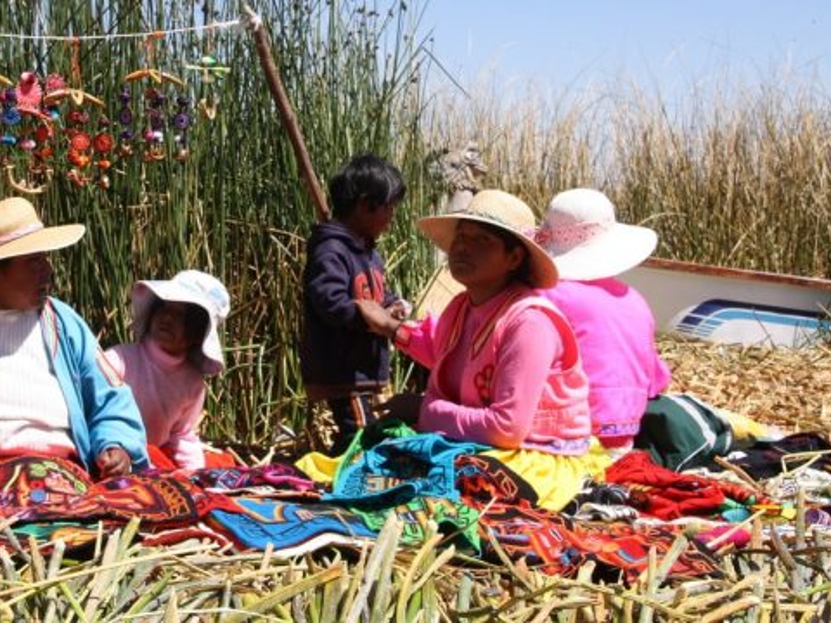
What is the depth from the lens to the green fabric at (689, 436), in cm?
451.2
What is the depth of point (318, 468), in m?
3.95
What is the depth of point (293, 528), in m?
3.01
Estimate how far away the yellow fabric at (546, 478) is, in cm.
371.7
